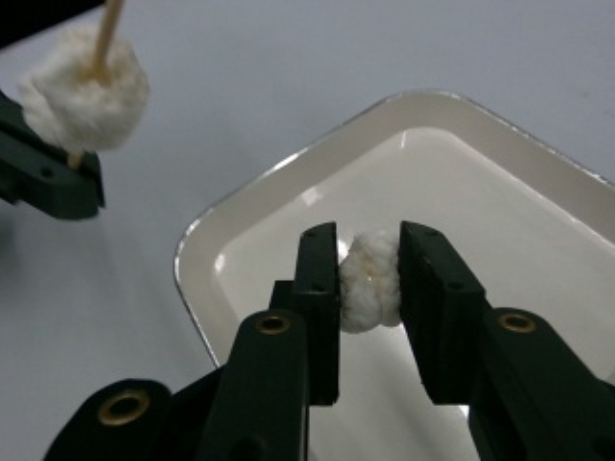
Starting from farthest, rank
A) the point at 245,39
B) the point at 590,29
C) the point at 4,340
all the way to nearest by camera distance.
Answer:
the point at 245,39 → the point at 590,29 → the point at 4,340

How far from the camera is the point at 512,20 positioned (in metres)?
0.244

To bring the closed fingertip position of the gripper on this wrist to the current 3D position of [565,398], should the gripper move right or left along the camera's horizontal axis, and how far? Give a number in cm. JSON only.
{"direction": "right", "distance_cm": 1.7}

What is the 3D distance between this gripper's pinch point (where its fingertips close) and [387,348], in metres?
0.051

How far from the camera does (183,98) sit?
0.279 metres

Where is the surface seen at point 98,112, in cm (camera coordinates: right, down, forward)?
(-4.8, -2.7, 9.9)

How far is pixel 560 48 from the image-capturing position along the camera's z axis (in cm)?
21.8

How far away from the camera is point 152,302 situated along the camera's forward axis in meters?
0.188

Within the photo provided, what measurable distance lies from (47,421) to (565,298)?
199 mm

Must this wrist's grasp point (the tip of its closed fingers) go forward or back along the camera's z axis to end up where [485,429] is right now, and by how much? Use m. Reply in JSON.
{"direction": "back", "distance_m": 0.047}

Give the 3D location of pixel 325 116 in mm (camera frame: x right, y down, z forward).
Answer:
(11, -64, 233)

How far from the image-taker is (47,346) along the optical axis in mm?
188

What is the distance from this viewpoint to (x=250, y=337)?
0.217 feet

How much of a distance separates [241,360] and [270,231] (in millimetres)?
133

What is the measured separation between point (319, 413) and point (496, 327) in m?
0.091

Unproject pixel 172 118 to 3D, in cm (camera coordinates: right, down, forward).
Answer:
(-8.5, -7.1, 26.9)

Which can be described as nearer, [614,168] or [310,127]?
[614,168]

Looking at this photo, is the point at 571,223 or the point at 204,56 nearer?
the point at 571,223

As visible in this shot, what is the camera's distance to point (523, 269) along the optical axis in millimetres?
150

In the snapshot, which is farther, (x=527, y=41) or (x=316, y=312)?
(x=527, y=41)

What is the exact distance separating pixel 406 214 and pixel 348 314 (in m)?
0.099

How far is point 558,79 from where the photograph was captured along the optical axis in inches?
8.09

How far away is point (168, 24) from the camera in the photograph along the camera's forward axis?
0.353 m

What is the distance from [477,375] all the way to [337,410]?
8.0cm

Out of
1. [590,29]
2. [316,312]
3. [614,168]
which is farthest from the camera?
[590,29]

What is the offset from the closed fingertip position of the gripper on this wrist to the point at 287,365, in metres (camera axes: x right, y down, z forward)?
(-0.018, 0.013, -0.053)

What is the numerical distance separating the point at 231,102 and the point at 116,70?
0.170 metres
